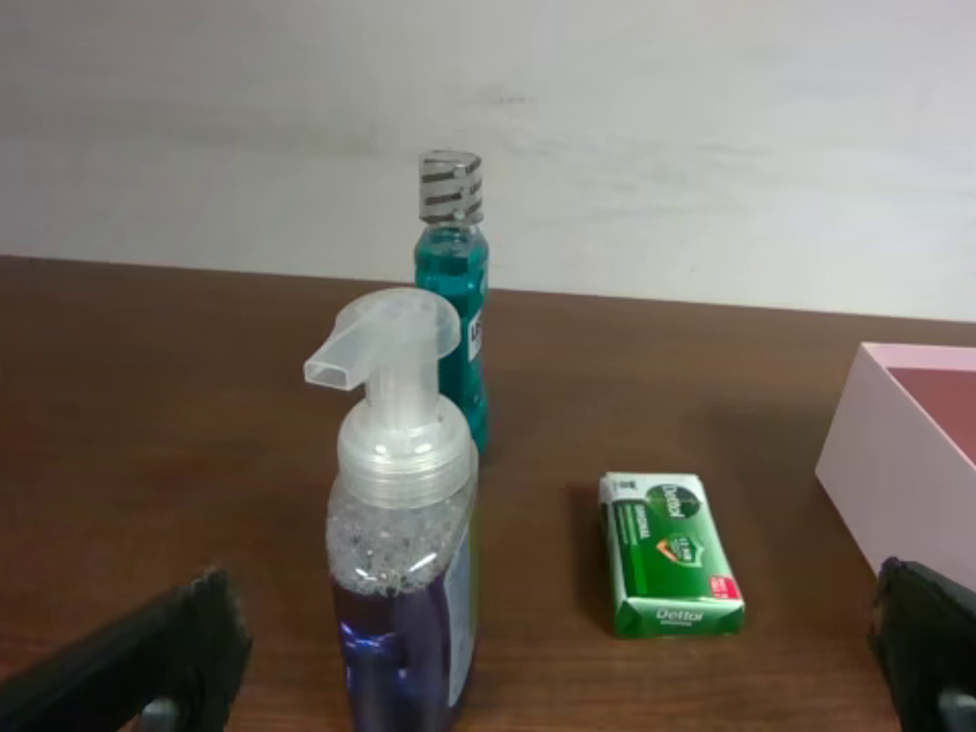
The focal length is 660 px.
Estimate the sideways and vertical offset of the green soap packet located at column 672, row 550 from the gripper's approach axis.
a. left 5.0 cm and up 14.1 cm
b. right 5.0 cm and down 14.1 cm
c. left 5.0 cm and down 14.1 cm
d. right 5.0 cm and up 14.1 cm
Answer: b
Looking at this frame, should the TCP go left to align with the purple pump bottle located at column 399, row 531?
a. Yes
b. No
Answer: a
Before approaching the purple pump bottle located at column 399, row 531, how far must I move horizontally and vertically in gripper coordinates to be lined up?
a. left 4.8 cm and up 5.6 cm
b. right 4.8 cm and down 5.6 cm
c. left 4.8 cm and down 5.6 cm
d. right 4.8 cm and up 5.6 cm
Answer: c
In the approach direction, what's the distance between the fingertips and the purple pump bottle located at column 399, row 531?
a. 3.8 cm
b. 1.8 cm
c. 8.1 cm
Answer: c
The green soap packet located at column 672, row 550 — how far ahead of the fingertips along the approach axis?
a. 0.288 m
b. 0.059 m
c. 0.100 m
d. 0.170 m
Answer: d
